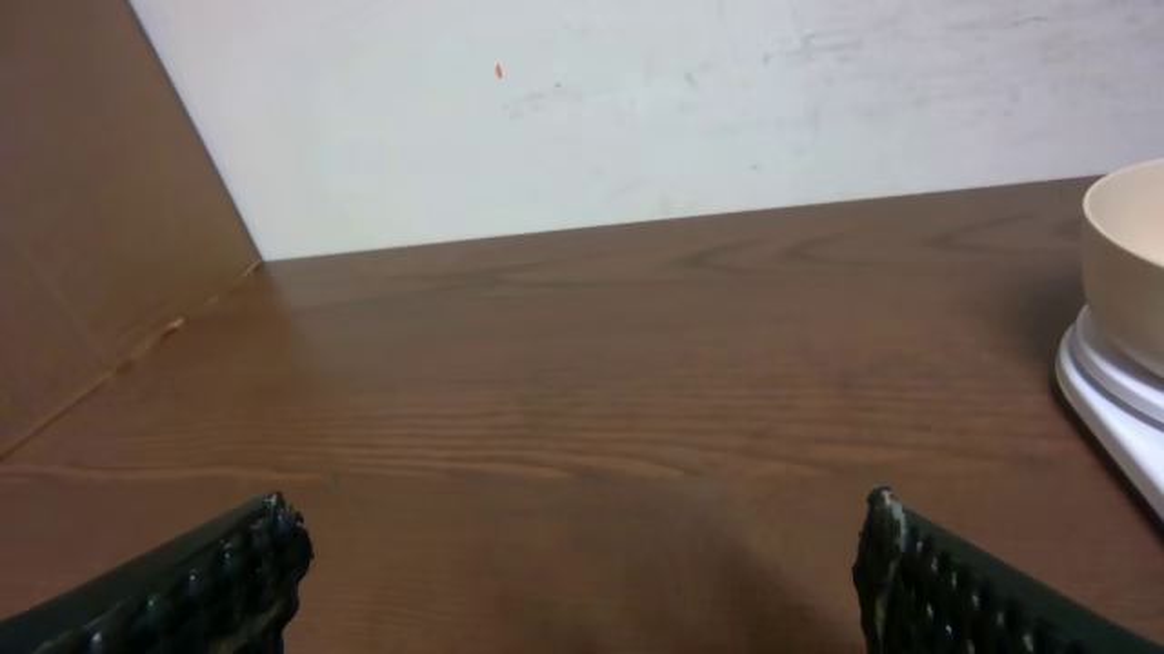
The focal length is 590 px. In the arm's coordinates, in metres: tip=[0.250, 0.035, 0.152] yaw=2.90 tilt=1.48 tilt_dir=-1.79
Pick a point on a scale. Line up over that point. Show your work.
Scale: pixel (1113, 391)
Going straight down, the gripper lands: below the image
Gap right in the image ≈ 0.223 m
Gap up in the image ≈ 0.150 m
Image right, in the arm's axes = (cos(yaw), sin(yaw)) = (cos(2.90), sin(2.90)) = (-0.971, 0.239)
Image up, in the arm's axes = (-sin(yaw), cos(yaw)) = (-0.239, -0.971)
Move = gap right × image right + gap up × image up = 0.223 × (-0.971, 0.239) + 0.150 × (-0.239, -0.971) = (-0.252, -0.092) m
Target = tip + move = (0.250, 0.035) + (-0.252, -0.092) = (-0.002, -0.057) m
Length of the move = √((-0.252)² + (-0.092)²) = 0.268 m
Already lined up (within 0.02 m)? 0.268 ≥ 0.02, so no
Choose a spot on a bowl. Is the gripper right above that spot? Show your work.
Bowl: pixel (1124, 197)
Going straight down, the gripper lands: below the image
Gap right in the image ≈ 0.270 m
Gap up in the image ≈ 0.231 m
Image right, in the arm's axes = (cos(yaw), sin(yaw)) = (cos(2.90), sin(2.90)) = (-0.971, 0.239)
Image up, in the arm's axes = (-sin(yaw), cos(yaw)) = (-0.239, -0.971)
Move = gap right × image right + gap up × image up = 0.270 × (-0.971, 0.239) + 0.231 × (-0.239, -0.971) = (-0.317, -0.160) m
Target = tip + move = (0.250, 0.035) + (-0.317, -0.160) = (-0.067, -0.125) m
Length of the move = √((-0.317)² + (-0.160)²) = 0.355 m
Lined up (within 0.02 m)? 0.355 ≥ 0.02, so no
